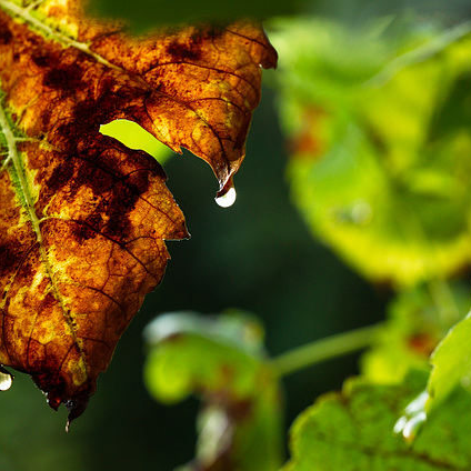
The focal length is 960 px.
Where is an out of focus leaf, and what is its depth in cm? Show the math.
Position in the image: (386, 144)
Opposite edges: (348, 27), (423, 278)
Apparent size = sqrt((423 - 348)**2 + (278 - 27)**2) = 262 px
True size ~ 9.0 cm
Depth = focal length * true size / apparent size = 960 * 9.0 / 262 = 33.0 cm
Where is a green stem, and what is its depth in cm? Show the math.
Position in the image: (326, 349)
Opposite edges: (274, 367), (383, 327)
Apparent size = sqrt((383 - 274)**2 + (367 - 327)**2) = 116 px
True size ~ 3.9 cm
Depth = focal length * true size / apparent size = 960 * 3.9 / 116 = 32.3 cm
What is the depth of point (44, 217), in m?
0.181
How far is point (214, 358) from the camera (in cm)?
34.3
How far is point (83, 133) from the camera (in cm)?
18.0
